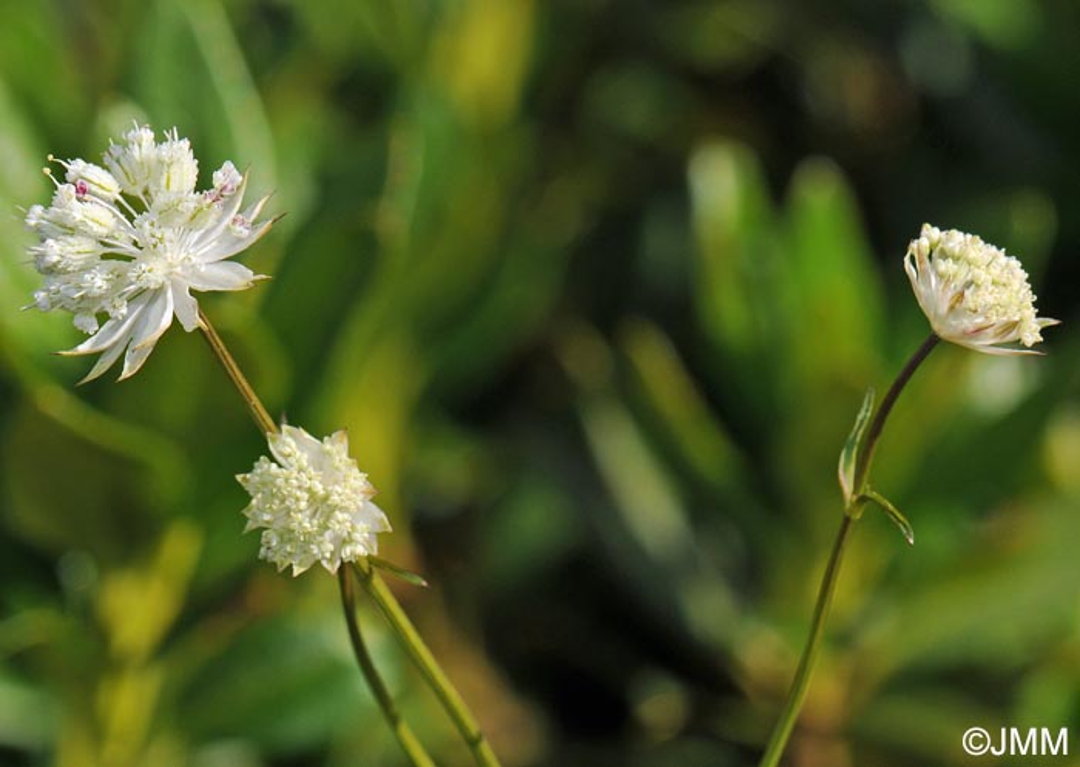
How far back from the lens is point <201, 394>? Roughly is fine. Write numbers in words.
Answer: twenty-four centimetres
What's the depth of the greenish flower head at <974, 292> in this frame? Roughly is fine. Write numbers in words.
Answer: sixteen centimetres
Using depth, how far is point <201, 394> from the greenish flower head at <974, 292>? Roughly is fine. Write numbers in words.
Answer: ten centimetres
